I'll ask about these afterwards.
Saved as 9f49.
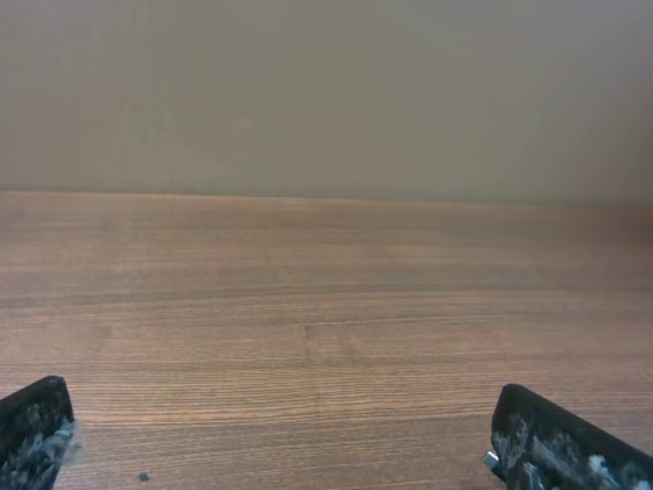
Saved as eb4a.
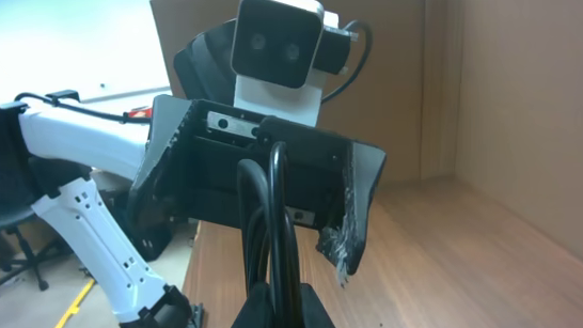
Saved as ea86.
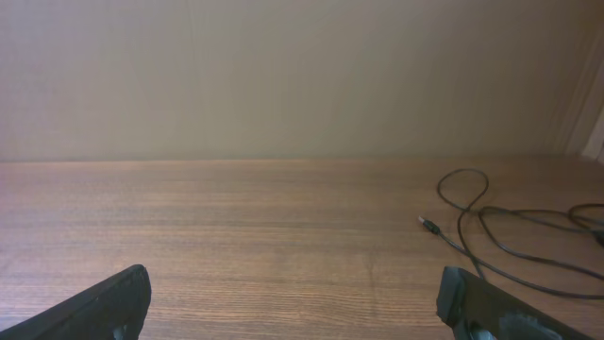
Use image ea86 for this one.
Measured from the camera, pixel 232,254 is 15.1 inches away.
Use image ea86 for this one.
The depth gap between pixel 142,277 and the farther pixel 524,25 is 17.3 inches.
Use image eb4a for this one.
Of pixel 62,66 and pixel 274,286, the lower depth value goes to pixel 274,286.
